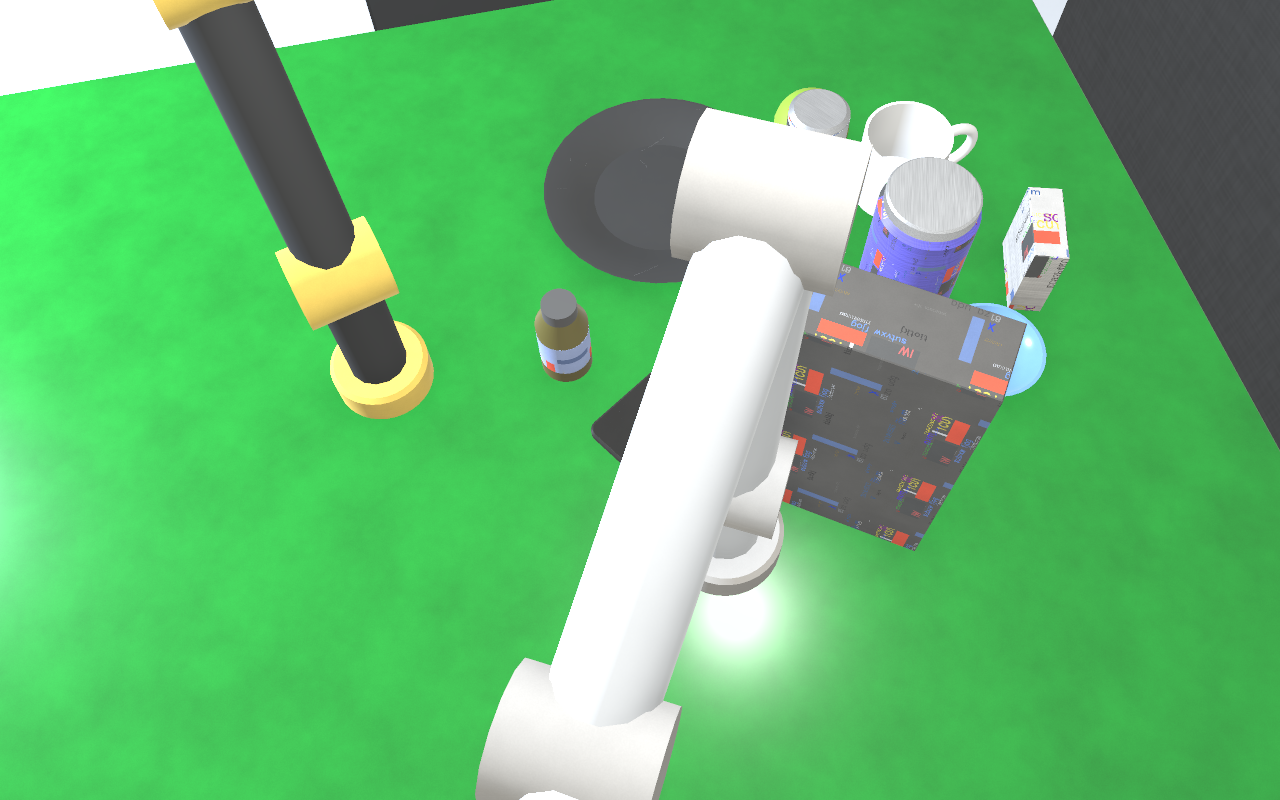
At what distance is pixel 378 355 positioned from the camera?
2.932 ft

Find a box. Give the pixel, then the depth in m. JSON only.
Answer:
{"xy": [892, 401], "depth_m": 0.707}

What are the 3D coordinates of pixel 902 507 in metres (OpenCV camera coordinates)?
(0.199, 0.082, 0.830)

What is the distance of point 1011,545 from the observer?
35.01 inches

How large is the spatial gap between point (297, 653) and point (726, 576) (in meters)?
0.342

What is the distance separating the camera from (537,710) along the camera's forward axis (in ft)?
1.614

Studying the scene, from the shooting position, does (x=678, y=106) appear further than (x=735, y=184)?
Yes

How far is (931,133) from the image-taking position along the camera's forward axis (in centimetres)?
102.6

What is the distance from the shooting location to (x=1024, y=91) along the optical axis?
3.659 feet

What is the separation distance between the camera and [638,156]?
1.080 m

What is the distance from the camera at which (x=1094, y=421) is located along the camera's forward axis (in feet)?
3.083

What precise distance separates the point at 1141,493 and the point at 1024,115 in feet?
1.354

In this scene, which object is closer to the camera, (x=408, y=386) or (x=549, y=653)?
(x=549, y=653)

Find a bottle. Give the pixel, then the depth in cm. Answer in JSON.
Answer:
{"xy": [563, 336], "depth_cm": 90.7}

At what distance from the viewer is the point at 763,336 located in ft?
1.611

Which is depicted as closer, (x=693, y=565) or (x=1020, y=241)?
(x=693, y=565)

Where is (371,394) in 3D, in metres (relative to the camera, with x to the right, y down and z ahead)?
(-0.227, -0.005, 0.926)

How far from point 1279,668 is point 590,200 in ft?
2.308

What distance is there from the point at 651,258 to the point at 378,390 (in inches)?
10.95
